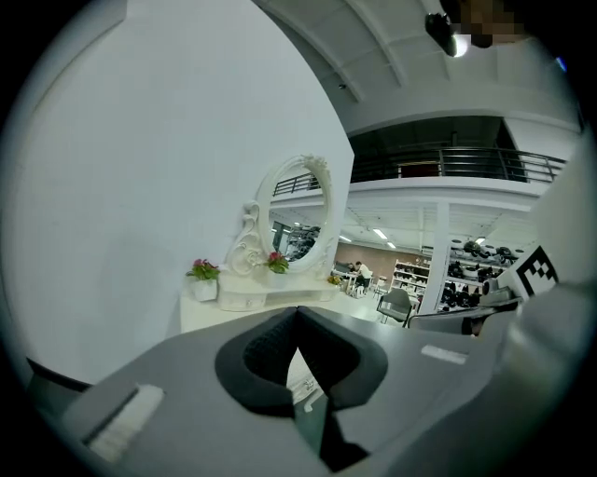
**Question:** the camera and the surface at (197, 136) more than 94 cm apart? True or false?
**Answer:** False

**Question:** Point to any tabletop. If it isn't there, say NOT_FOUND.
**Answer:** (242, 312)

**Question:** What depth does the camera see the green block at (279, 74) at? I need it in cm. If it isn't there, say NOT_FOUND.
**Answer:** NOT_FOUND

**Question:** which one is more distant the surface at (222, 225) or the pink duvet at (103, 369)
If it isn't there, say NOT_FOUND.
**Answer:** NOT_FOUND

